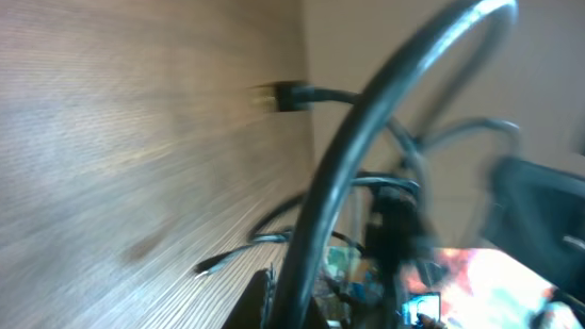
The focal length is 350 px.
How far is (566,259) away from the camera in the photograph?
20.3cm

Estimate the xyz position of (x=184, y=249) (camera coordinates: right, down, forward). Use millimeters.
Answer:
(-107, 84, 337)

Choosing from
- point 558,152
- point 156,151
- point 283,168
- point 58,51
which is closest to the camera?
point 58,51

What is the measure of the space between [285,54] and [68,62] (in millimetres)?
490

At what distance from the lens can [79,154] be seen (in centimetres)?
22.4

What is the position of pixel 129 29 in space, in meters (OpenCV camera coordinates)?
(-0.130, -0.108, 0.271)

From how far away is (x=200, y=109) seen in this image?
0.37 meters

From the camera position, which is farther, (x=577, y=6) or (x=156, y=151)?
(x=577, y=6)

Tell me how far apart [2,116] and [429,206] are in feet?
2.80

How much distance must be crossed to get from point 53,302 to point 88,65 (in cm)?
15.5

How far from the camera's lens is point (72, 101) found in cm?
21.9

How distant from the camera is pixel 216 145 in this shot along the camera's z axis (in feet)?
1.32

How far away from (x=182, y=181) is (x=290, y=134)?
1.254 ft

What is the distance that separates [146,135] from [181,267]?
0.439 ft

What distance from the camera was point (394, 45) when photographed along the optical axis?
79.7cm

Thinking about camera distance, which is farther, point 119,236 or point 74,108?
point 119,236

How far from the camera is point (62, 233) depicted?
0.21 metres

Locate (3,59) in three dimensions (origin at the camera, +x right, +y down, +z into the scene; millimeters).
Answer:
(-156, -57, 179)

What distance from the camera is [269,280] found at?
0.09 m

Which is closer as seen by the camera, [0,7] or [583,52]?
[0,7]

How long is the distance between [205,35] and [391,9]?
548 millimetres

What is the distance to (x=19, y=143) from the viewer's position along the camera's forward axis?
18.6 centimetres

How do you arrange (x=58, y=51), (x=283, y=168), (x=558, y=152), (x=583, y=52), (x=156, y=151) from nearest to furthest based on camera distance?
(x=58, y=51) → (x=156, y=151) → (x=283, y=168) → (x=583, y=52) → (x=558, y=152)
